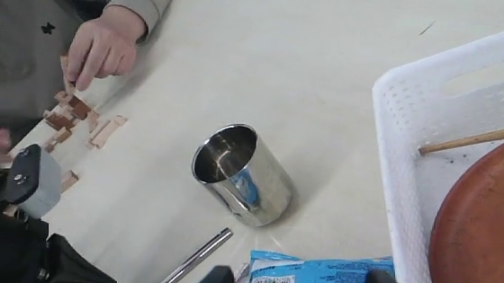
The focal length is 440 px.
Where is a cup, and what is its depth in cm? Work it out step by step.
Pixel: (255, 188)
Endpoints: (209, 138), (283, 212)
Size in pixels = sqrt((283 - 209)^2 + (212 - 138)^2) = 105 px
Physical size: about 9.4 cm
Distance from the camera = focal length * physical size / size in pixels = 440 * 9.4 / 105 = 39.4 cm
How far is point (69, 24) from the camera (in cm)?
85.6
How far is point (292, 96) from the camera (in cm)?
51.4
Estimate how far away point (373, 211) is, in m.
0.377
